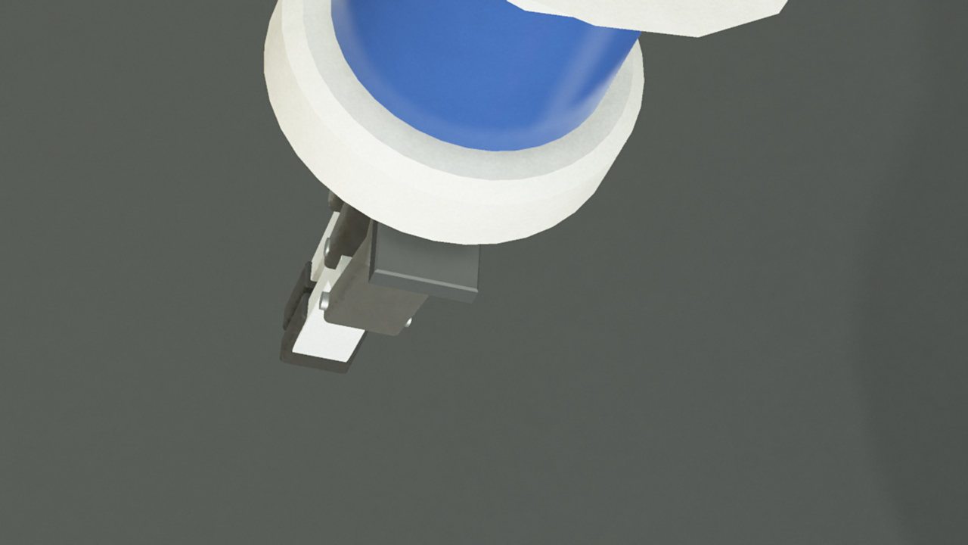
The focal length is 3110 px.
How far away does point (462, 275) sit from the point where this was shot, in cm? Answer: 67.3 centimeters
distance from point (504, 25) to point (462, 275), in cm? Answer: 7.4 centimeters
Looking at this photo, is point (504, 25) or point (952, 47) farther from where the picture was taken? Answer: Point (952, 47)
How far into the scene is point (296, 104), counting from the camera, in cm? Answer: 66.5 centimeters
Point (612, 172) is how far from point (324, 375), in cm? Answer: 14.1 centimeters
